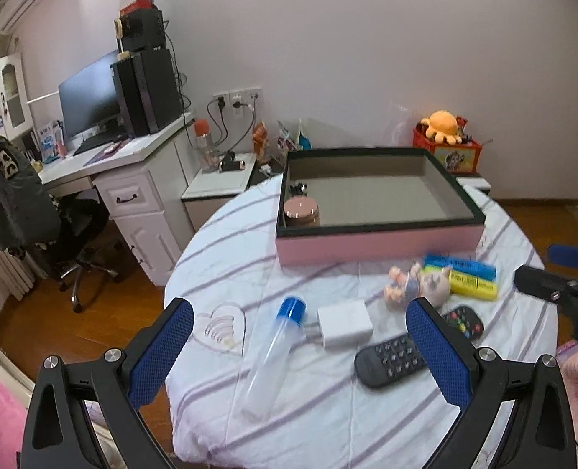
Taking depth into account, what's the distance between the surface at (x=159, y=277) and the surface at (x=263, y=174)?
736mm.

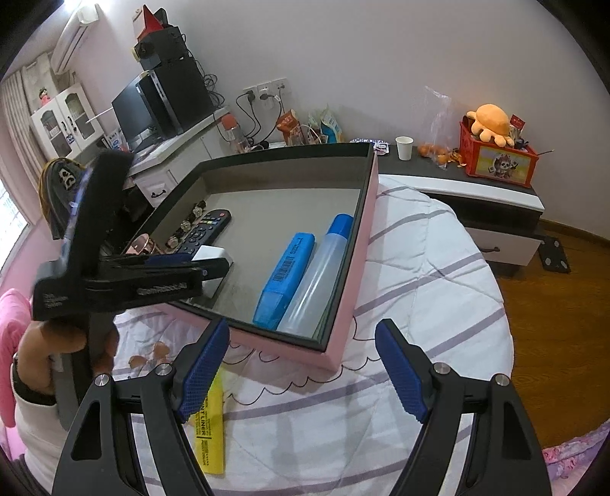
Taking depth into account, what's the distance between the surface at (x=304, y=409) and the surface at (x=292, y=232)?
176mm.

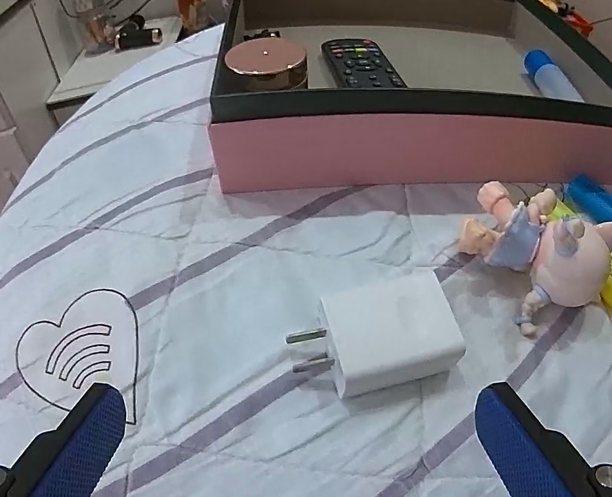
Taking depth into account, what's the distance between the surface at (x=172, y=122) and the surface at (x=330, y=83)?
113mm.

